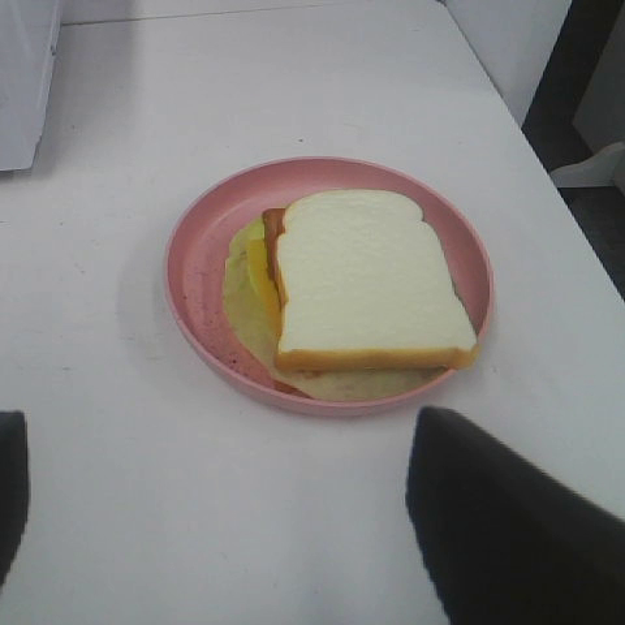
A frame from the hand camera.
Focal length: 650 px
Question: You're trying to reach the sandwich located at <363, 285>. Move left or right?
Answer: right

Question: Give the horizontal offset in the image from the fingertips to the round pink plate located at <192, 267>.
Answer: left by 0.5in

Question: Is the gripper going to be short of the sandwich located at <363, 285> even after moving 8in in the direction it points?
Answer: yes

